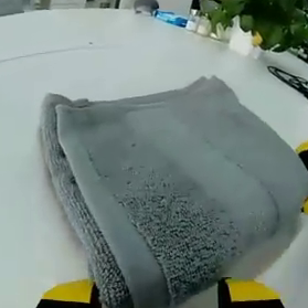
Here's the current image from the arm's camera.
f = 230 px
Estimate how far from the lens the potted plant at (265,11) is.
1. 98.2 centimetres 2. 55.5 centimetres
2
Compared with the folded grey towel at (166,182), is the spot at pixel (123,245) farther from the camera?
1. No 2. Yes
1
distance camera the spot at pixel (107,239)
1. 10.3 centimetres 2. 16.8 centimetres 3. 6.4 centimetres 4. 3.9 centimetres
1
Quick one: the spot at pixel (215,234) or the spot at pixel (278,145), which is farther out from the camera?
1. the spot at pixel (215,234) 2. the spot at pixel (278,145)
2
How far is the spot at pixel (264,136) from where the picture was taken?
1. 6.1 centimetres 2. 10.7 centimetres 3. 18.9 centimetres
3
